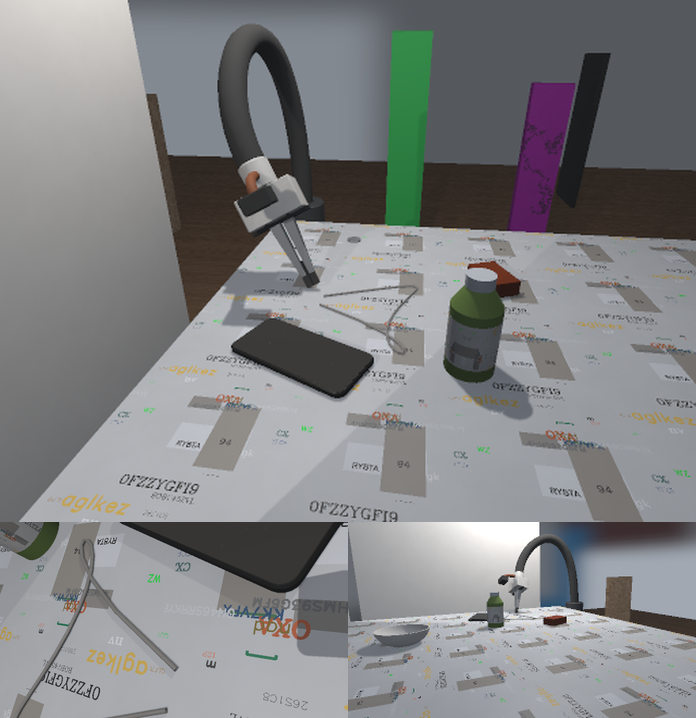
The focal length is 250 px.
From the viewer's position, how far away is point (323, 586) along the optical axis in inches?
4.84

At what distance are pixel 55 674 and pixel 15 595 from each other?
0.364 feet

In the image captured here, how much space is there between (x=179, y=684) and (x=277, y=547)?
0.09 m

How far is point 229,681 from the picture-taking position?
0.13 metres

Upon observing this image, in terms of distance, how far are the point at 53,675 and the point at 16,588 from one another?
11.6cm

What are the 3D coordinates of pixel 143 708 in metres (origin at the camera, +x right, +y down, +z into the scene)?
(-0.018, 0.053, 0.149)

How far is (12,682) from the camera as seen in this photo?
216 millimetres

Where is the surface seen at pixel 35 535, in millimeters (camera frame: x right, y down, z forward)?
(-126, -76, 235)

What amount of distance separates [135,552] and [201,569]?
59 millimetres

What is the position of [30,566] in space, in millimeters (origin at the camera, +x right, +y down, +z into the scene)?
(-143, -53, 256)

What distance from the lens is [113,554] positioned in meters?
0.20

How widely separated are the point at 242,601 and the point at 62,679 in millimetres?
142

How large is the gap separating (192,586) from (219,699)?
70 millimetres

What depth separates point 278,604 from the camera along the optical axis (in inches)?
5.14

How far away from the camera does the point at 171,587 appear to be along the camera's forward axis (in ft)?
0.55

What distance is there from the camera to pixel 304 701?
0.11 metres

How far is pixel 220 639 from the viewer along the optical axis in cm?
13.9

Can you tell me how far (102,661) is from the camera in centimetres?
17.5
